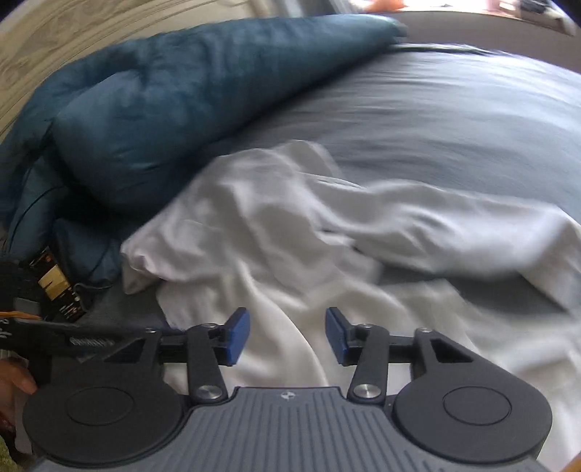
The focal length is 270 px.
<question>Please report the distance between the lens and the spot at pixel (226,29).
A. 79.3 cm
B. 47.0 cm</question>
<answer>B</answer>
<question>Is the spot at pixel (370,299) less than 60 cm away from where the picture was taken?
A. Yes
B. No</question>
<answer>A</answer>
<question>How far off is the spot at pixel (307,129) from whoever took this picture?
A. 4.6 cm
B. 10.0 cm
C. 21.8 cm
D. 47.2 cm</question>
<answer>D</answer>
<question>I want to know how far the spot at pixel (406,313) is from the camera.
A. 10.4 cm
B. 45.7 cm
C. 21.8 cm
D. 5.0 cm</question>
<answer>C</answer>
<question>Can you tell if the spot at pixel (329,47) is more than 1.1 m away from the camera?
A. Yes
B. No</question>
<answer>B</answer>
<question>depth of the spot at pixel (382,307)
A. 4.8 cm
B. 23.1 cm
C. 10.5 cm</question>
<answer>B</answer>
